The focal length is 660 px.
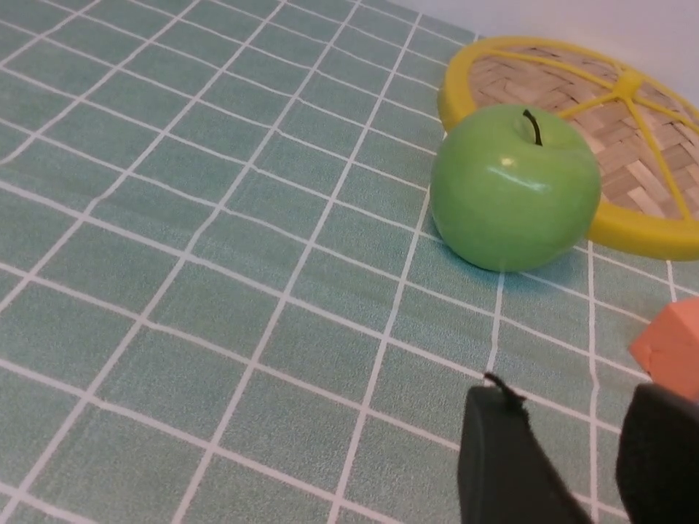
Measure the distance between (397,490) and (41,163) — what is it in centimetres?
21.2

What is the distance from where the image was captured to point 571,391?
0.296m

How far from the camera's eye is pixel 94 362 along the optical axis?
0.234 meters

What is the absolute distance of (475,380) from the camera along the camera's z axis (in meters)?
0.284

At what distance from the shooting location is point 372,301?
298 millimetres

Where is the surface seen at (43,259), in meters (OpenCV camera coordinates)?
(-0.123, -0.001, 0.260)

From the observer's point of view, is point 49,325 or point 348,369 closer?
point 49,325

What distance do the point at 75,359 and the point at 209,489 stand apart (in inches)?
2.70

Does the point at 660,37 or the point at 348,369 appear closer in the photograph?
the point at 348,369

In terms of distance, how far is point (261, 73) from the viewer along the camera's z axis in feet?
1.331

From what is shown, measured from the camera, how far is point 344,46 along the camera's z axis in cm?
46.0

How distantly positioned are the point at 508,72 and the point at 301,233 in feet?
0.704

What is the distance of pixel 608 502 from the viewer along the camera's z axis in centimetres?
26.0

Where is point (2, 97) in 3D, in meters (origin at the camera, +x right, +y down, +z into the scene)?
(-0.172, -0.082, 0.321)

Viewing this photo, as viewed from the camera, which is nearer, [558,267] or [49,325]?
[49,325]

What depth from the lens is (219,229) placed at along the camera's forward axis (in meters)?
0.301

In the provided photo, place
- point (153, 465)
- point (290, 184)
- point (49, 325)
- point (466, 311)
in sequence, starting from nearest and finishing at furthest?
point (153, 465) < point (49, 325) < point (466, 311) < point (290, 184)

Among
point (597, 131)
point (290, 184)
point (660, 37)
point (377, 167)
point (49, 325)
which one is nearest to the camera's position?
point (49, 325)

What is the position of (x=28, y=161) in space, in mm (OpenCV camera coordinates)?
(-147, -46, 295)

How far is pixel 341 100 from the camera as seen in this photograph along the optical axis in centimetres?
41.1

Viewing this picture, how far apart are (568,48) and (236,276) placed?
34.6 cm

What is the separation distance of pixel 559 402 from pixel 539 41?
0.311 metres

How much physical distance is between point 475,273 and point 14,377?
21.3cm
